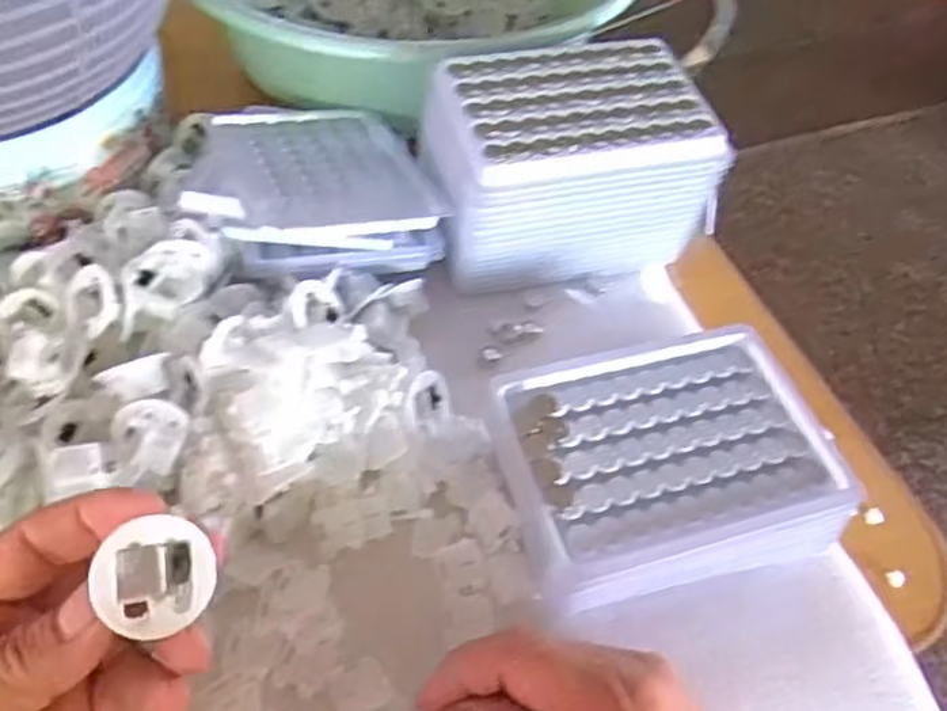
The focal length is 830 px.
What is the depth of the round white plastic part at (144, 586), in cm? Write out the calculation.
Edges: (87, 578), (217, 578)
Physical span ≈ 3.7 cm
Apparent span = 217 − 87 = 130 px
Depth = focal length × physical span / apparent span = 830 × 3.7 / 130 = 23.6 cm
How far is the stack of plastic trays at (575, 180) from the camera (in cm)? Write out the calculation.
Edges: (419, 156), (734, 156)
Physical span ≈ 16.3 cm
Apparent span = 734 − 419 = 315 px
Depth = focal length × physical span / apparent span = 830 × 16.3 / 315 = 42.9 cm
